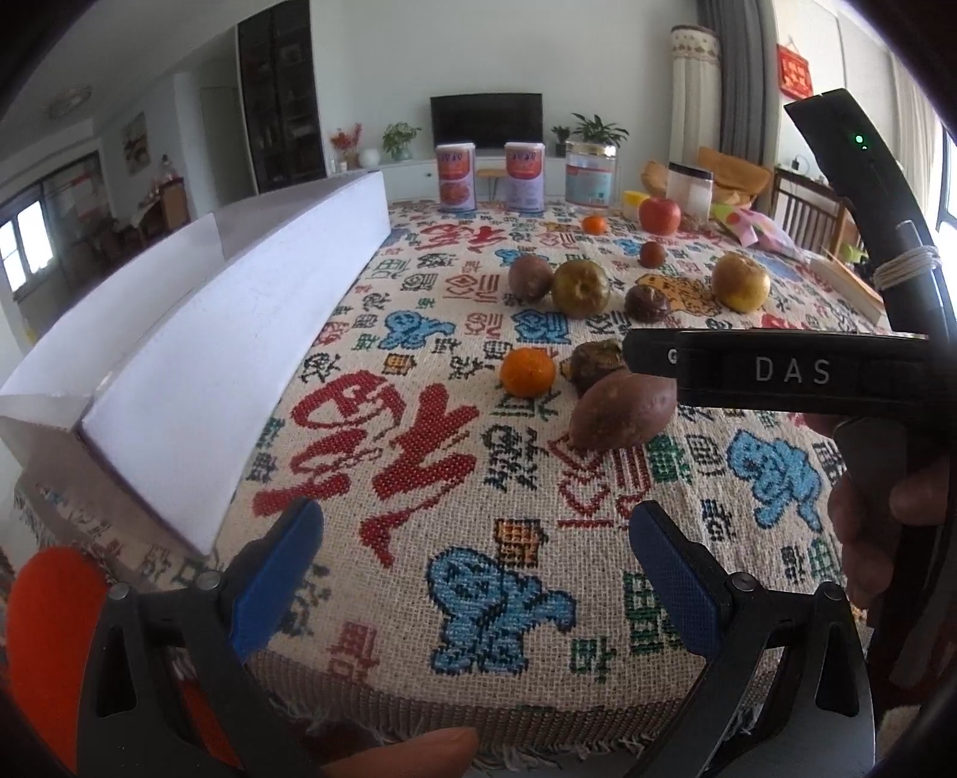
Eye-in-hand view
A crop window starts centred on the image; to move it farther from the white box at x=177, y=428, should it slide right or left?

right

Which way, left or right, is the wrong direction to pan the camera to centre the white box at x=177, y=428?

right

